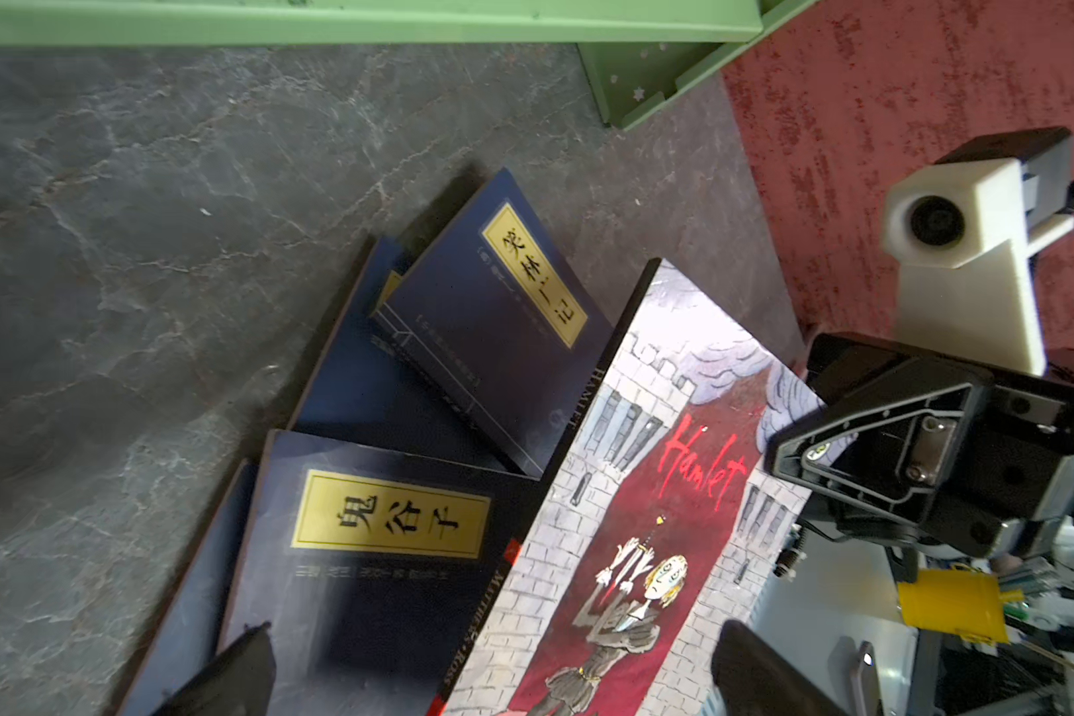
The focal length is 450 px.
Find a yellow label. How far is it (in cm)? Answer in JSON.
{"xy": [506, 233], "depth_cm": 27.5}
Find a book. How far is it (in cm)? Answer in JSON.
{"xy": [488, 315], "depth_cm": 26.0}
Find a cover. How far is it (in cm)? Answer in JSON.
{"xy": [378, 538], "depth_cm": 20.0}
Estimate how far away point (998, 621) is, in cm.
64.2
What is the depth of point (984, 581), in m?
0.668
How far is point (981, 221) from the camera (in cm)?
16.1
